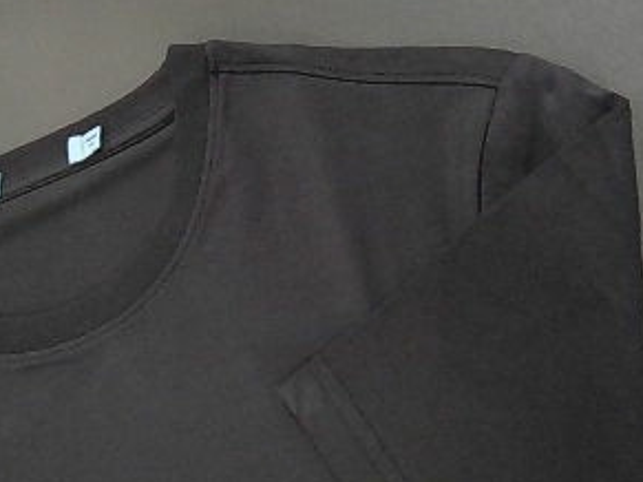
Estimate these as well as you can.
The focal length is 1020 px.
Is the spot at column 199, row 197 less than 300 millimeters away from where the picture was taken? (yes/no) no
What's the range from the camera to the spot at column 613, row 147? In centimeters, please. 36.1 centimeters
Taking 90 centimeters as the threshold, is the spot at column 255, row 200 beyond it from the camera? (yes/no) no
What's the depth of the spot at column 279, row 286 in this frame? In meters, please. 0.406 meters
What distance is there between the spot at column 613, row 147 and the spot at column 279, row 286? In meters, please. 0.137 meters
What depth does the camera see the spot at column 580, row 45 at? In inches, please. 14.8 inches
